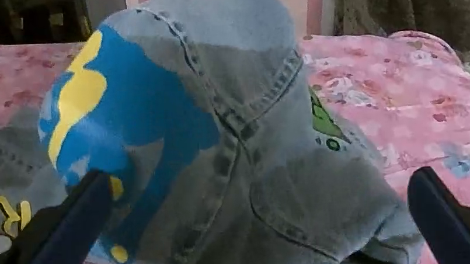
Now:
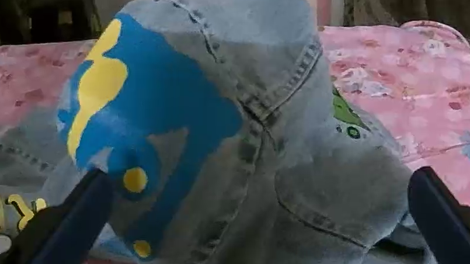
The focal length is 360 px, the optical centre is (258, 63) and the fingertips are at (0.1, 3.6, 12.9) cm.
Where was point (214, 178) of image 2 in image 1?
[190, 188]
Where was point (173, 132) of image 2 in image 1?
[150, 143]
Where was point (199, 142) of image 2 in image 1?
[175, 153]
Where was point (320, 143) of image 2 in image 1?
[297, 155]
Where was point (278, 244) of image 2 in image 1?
[252, 254]
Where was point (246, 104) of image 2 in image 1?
[223, 116]
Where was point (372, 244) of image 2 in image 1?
[343, 257]
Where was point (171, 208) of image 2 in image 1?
[147, 216]
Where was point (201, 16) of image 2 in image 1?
[181, 28]
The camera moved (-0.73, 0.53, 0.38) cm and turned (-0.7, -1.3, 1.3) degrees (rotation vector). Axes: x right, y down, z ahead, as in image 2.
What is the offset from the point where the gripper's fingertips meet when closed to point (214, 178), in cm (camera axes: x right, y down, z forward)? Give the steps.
Same point in image 1: (190, 188)
Lens distortion: too large to triangulate
Estimated depth ≈ 15.4 cm
Right of the camera ≈ -2.0 cm
Down from the camera ≈ 5.1 cm
Offset = (right, down, depth) - fingertips = (-2.0, 5.1, 15.4) - (0.1, 3.6, 12.9) = (-2.1, 1.5, 2.5) cm
Would the fingertips close on that exact spot? no
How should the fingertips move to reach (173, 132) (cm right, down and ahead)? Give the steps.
Same point in image 1: (150, 143)
Lens distortion: too large to triangulate
Estimated depth ≈ 14.7 cm
Right of the camera ≈ -3.6 cm
Down from the camera ≈ 2.9 cm
Offset = (right, down, depth) - fingertips = (-3.6, 2.9, 14.7) - (0.1, 3.6, 12.9) = (-3.7, -0.7, 1.8) cm
Would the fingertips close on that exact spot? no
